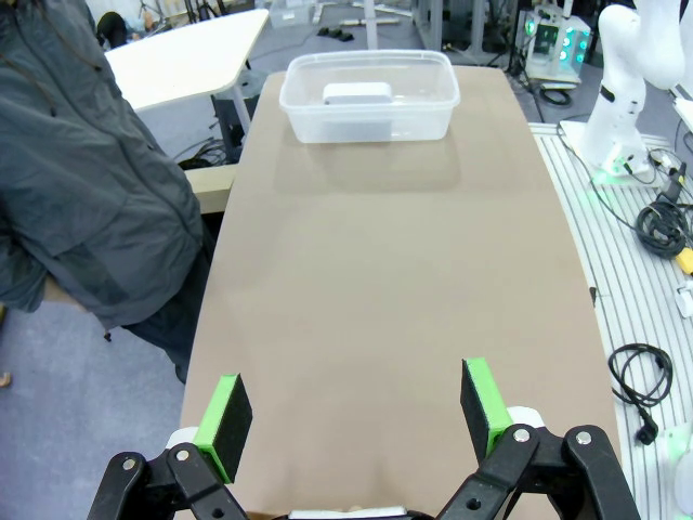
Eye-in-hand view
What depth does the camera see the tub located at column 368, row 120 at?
About 67.7 cm.
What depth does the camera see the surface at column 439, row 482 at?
About 41.6 cm.
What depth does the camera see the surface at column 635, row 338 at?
About 61.1 cm.
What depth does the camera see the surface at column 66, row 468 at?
About 124.7 cm.
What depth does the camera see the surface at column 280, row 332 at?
About 54.0 cm.
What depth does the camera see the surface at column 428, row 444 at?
About 44.2 cm.
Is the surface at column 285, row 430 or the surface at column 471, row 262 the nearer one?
The surface at column 285, row 430.
